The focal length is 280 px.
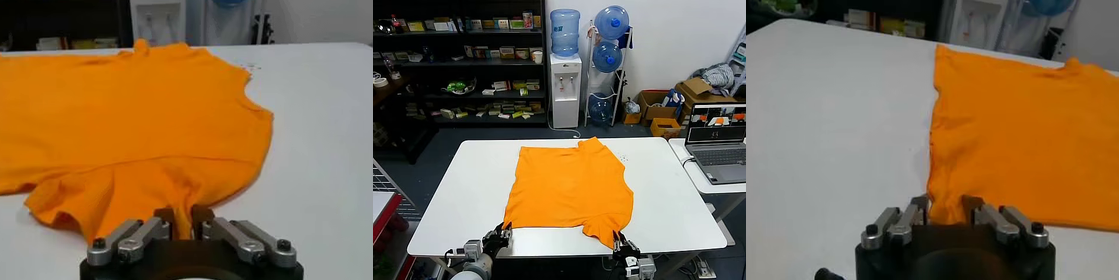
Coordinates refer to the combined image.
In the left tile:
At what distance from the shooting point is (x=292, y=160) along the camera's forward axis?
285 mm

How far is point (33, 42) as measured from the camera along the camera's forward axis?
1.90 m

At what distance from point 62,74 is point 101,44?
4.759 ft

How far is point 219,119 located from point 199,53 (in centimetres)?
27.6

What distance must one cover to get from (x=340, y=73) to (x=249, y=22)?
1582 millimetres

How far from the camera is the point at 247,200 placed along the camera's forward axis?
238mm

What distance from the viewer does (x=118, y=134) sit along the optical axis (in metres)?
0.32

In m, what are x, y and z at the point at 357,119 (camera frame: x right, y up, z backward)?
(0.209, 0.024, -0.356)

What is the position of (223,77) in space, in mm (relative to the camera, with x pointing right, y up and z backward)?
(60, 102, -469)

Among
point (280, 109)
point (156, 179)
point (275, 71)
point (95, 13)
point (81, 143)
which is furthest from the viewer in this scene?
point (95, 13)

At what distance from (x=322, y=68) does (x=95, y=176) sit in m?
0.45

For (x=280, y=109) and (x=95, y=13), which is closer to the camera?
(x=280, y=109)

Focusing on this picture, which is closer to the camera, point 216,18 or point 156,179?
point 156,179

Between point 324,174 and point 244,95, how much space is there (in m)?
0.18

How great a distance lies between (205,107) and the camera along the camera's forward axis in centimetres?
38.0

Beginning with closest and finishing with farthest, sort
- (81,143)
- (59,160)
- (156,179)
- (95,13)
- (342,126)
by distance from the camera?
1. (156,179)
2. (59,160)
3. (81,143)
4. (342,126)
5. (95,13)

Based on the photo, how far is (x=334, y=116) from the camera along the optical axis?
0.36m

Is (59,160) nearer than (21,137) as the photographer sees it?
Yes

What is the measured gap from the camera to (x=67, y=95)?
422mm

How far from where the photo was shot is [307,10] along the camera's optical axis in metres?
1.90

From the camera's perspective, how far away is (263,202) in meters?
0.23

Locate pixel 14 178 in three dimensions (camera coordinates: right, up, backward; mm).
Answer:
(-163, -37, -254)

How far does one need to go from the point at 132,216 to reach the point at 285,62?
463 millimetres
